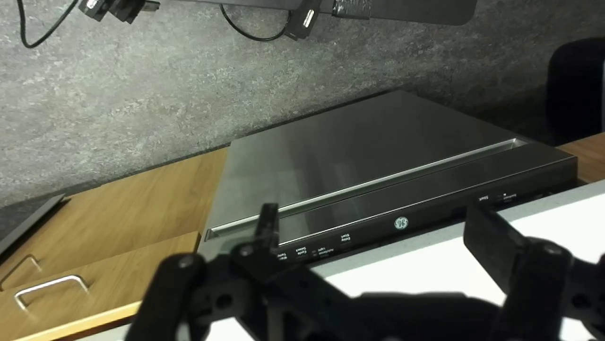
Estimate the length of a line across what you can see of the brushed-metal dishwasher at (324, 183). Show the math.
Real size ≈ 56.6 cm
Opposite edges: (207, 218), (509, 130)
Size in the image = √((509 - 207)² + (218 - 130)²) = 315 px
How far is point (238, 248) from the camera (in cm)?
11.6
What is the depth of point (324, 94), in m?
1.243
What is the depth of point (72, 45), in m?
1.094
